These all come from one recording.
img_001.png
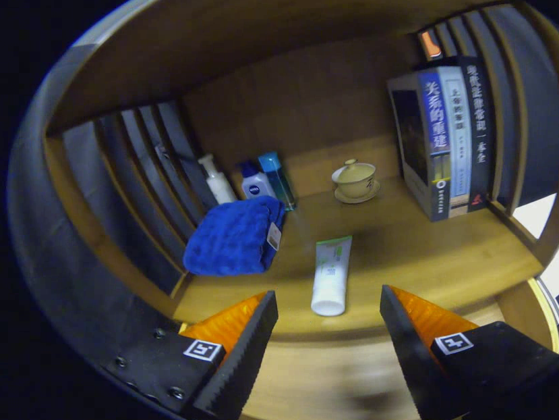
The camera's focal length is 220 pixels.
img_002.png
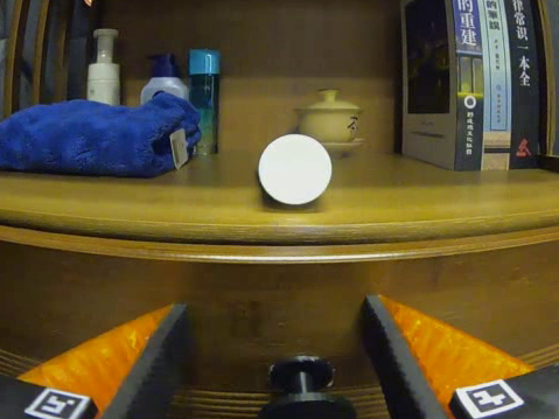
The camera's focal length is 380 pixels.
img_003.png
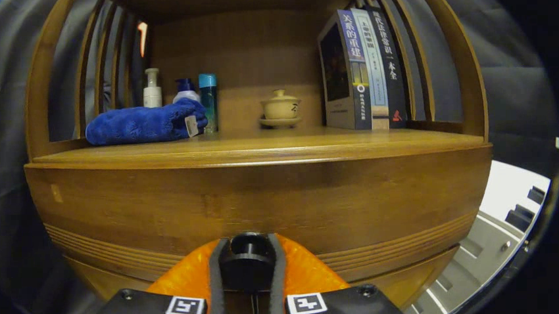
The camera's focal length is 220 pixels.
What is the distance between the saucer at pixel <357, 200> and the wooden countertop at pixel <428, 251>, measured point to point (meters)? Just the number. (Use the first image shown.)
0.20
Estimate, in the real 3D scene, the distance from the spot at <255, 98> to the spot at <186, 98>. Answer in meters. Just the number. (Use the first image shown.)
0.19
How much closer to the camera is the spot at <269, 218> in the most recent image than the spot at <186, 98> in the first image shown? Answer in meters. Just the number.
0.32
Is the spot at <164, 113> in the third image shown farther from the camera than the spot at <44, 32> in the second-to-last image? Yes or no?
no
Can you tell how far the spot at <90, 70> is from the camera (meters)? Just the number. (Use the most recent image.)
0.25
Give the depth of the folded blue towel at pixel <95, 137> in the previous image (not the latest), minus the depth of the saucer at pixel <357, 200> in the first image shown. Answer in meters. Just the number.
-0.14
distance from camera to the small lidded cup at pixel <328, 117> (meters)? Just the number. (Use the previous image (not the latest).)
0.45
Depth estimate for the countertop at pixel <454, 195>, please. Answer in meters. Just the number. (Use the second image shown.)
0.24
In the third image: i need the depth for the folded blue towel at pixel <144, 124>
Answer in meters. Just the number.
0.26
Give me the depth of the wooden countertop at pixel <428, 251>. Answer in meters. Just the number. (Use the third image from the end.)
0.25
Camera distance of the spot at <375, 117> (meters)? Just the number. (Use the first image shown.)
0.42
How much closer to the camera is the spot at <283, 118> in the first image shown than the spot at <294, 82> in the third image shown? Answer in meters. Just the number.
0.07
